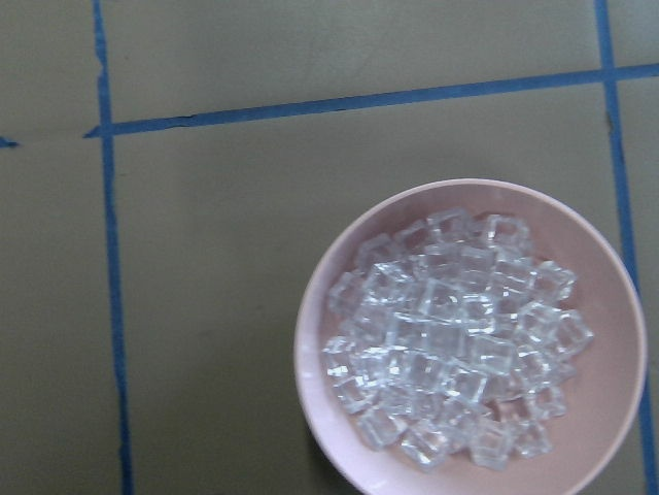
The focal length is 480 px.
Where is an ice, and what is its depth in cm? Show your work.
Location: (381, 428)
Edge pixels: (365, 411), (394, 440)
Apparent size = sqrt((394 - 365)**2 + (440 - 411)**2) = 41 px
Actual size ~ 2.8 cm
Distance from the camera = focal length * actual size / apparent size = 480 * 2.8 / 41 = 32.8 cm
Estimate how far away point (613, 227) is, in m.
0.37
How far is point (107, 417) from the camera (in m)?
0.37
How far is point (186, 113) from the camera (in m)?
0.38
